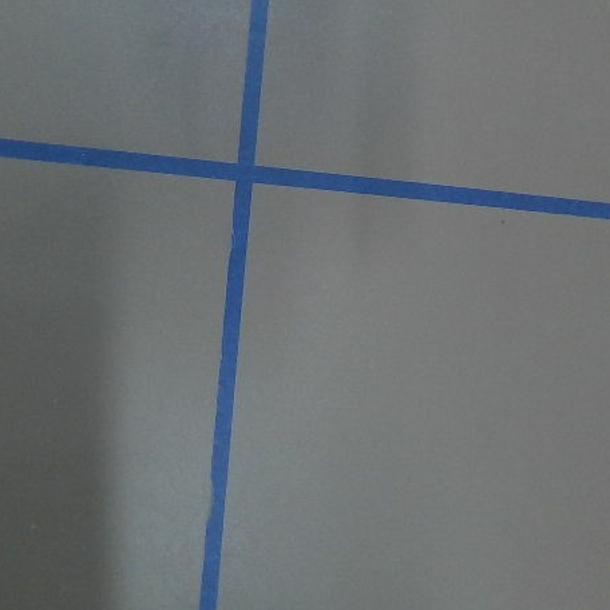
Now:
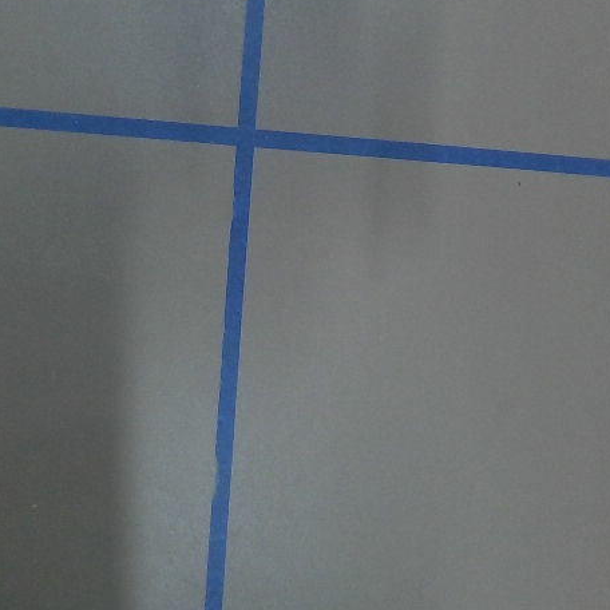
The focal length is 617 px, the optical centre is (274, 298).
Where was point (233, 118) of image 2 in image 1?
[233, 154]
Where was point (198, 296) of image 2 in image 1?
[196, 324]
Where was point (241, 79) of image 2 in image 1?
[241, 118]
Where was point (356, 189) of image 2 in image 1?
[349, 224]
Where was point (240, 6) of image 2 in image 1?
[241, 48]
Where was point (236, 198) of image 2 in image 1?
[234, 231]
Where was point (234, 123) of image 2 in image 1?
[234, 159]
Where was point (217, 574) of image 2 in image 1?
[210, 593]
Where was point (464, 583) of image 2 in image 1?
[447, 602]
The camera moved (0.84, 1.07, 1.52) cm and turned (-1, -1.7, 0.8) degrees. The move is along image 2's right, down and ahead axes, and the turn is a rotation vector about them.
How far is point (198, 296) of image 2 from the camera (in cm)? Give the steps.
Same point in image 1: (196, 324)
Lens distortion: small
Without the rotation = (196, 324) rotated by (1, 1.7, -0.8) degrees = (215, 314)
Shift in y = 314 - 296 = 18 px
Pixels from centre = 314 - 298 = 16 px
Depth = (focal length × move down - pixels from centre × move ahead) / shift = (617 × 1.07 - 16 × 1.52) / 18 = (660.19 - 24.32) / 18 = 635.87 / 18 = 35.3 cm
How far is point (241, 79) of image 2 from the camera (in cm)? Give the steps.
Same point in image 1: (241, 118)
Lens distortion: small
Without the rotation = (241, 118) rotated by (1, 1.7, -0.8) degrees = (257, 107)
Shift in y = 107 - 79 = 28 px
Pixels from centre = 107 - 298 = -191 px
Depth = (focal length × move down - pixels from centre × move ahead) / shift = (617 × 1.07 - (-191) × 1.52) / 28 = (660.19 - (-290.32)) / 28 = 950.51 / 28 = 33.9 cm
